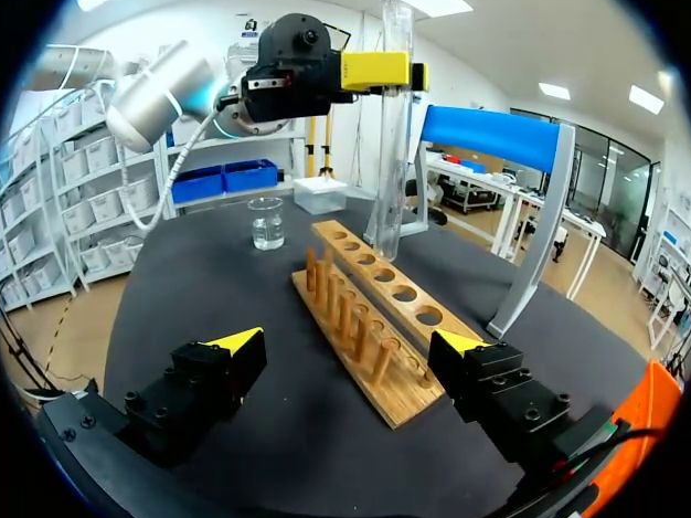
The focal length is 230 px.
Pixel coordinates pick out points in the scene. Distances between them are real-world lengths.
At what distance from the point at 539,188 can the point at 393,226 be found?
19.705 ft

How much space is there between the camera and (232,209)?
1.967 ft

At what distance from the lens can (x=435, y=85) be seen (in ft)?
8.413

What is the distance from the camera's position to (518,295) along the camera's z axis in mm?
218

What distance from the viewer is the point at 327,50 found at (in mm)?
158

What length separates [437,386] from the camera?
0.180 meters

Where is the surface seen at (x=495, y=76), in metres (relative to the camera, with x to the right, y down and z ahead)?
(2.942, -3.548, 2.777)

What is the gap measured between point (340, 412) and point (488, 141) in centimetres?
35.4

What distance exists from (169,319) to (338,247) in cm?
24.9

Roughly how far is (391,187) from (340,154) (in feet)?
8.319

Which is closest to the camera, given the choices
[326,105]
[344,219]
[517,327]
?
[326,105]

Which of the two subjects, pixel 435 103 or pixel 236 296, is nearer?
pixel 236 296

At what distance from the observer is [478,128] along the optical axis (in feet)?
0.806

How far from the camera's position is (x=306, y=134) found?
1.614 metres

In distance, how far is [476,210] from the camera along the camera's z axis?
3.199 metres

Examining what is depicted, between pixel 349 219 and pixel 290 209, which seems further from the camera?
pixel 290 209

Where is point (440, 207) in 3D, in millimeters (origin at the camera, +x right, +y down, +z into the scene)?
(1420, -765, 3206)

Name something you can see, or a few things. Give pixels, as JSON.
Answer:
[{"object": "beaker", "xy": [266, 225]}]
